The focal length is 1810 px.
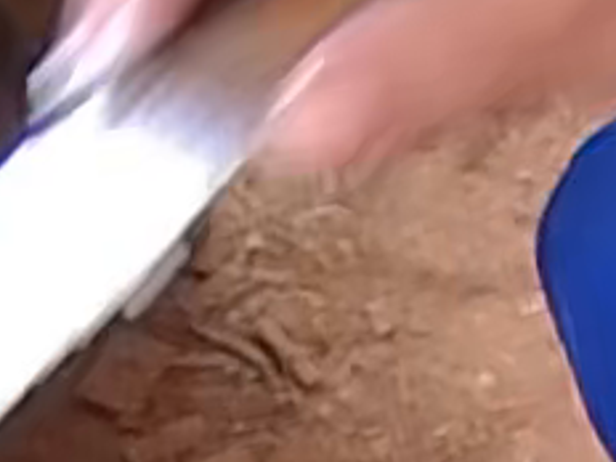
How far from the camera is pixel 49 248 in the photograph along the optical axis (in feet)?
0.857

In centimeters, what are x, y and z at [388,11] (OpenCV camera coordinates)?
(1.3, -3.6, 29.4)

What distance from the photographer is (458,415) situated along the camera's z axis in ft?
3.432

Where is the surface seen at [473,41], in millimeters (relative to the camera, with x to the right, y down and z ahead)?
(27, -31, 292)

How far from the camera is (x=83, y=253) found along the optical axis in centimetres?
26.2

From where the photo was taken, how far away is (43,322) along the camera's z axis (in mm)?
251

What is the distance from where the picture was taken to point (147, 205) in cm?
27.2

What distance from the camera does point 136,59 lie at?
292 mm

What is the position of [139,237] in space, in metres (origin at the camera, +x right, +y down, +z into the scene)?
(-0.025, 0.001, 0.265)

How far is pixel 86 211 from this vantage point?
0.268 m

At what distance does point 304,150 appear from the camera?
28.9cm

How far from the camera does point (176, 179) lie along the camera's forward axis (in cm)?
27.6
